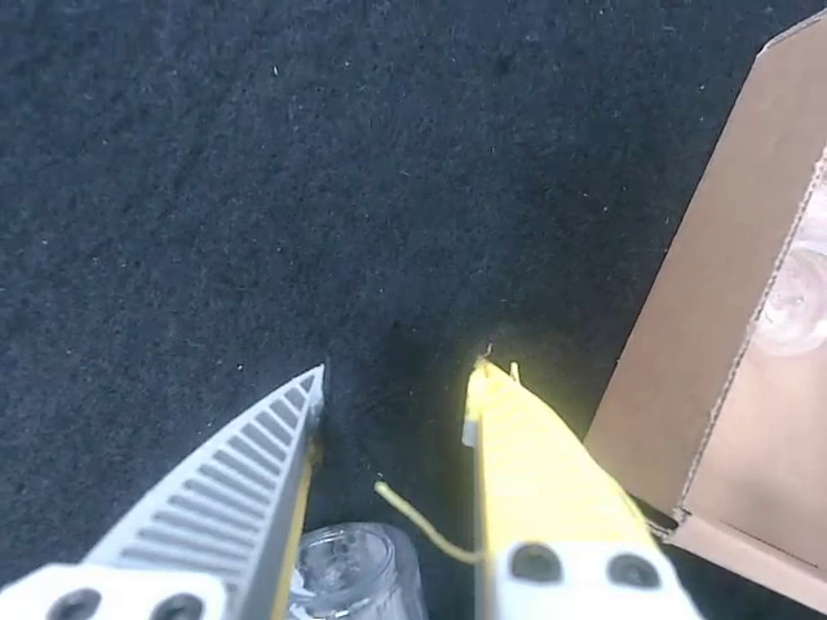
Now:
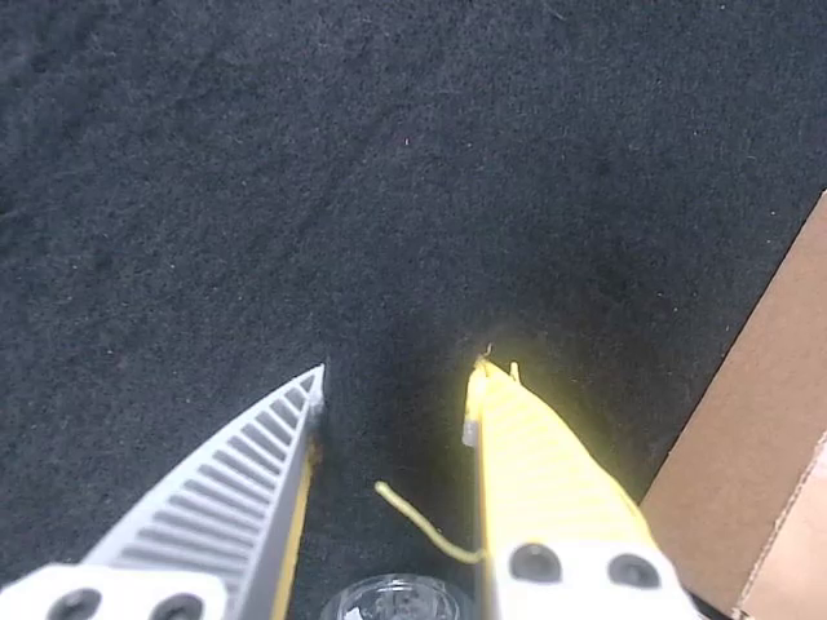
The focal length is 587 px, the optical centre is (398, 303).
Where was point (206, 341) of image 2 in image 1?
[98, 315]
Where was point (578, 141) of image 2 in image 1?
[468, 44]
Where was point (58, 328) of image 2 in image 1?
out of view
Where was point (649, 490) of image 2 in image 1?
[600, 404]
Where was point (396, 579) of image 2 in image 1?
[335, 527]
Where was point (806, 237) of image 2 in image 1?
[738, 109]
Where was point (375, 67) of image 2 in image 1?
out of view
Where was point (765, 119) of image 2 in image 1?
out of view
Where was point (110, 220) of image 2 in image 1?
out of view
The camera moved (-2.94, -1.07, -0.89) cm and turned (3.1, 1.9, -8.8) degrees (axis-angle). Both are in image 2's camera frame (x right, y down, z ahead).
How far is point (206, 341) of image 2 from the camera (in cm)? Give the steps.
In image 1: (98, 315)
Lens distortion: small
Without the rotation = (98, 315) rotated by (-3.1, -1.9, 8.8) degrees = (72, 299)
Disparity in x = 72 − 206 = -134 px
Pixels from centre = 72 − 398 = -326 px
Depth = (focal length × move right − pixels from centre × move ahead) ÷ disparity = (587 × (-2.94) − (-326) × (-0.89)) ÷ (-134) = (-1725.78 − 290.14) ÷ (-134) = -2015.92 ÷ (-134) = 15.0 cm
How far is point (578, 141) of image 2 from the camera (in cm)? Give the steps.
In image 1: (468, 44)
Lens distortion: small
Without the rotation = (468, 44) rotated by (-3.1, -1.9, 8.8) degrees = (482, 94)
Disparity in x = 482 − 578 = -96 px
Pixels from centre = 482 − 398 = 84 px
Depth = (focal length × move right − pixels from centre × move ahead) ÷ disparity = (587 × (-2.94) − 84 × (-0.89)) ÷ (-96) = (-1725.78 − (-74.76)) ÷ (-96) = -1651.02 ÷ (-96) = 17.2 cm
